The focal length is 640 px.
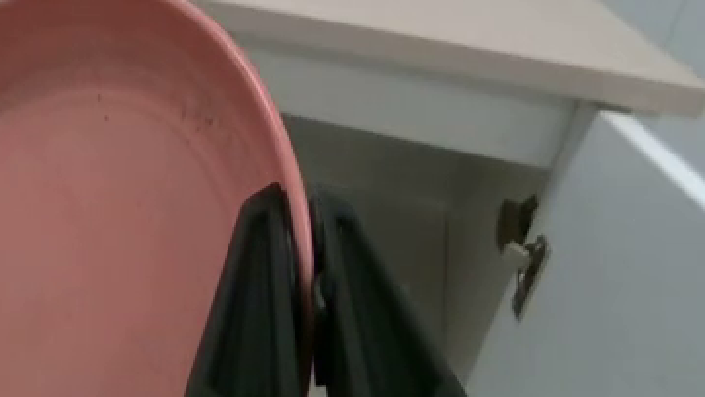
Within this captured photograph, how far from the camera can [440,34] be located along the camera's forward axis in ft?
1.278

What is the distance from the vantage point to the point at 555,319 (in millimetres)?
379

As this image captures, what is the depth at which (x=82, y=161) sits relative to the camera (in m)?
0.159

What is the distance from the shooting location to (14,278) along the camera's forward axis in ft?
0.529

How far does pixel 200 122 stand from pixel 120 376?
0.210 ft

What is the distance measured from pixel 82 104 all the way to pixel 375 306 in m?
0.107

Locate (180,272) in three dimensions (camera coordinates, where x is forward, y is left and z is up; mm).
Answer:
(142, 40, -17)

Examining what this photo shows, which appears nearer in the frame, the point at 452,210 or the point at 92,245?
the point at 92,245

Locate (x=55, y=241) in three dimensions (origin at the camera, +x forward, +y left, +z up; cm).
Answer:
(15.9, 7.9, -1.1)

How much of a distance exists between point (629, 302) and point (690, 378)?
55 mm

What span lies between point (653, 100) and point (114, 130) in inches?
11.99

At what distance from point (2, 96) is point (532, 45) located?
31.5 centimetres

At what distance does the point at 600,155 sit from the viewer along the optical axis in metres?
0.363

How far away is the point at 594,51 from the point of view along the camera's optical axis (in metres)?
0.409

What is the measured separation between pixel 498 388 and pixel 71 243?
1.161ft

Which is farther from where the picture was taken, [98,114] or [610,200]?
[610,200]

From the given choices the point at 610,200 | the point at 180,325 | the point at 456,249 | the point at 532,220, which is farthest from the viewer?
the point at 456,249

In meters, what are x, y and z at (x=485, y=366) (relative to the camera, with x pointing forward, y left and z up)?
(0.476, -0.094, -0.124)

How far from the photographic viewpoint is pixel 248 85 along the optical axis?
4.97 inches

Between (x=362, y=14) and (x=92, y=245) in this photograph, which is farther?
(x=362, y=14)

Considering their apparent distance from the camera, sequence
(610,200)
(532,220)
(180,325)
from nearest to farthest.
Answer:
(180,325)
(610,200)
(532,220)

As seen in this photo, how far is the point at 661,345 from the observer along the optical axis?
0.279m

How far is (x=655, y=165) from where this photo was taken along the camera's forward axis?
1.027 feet
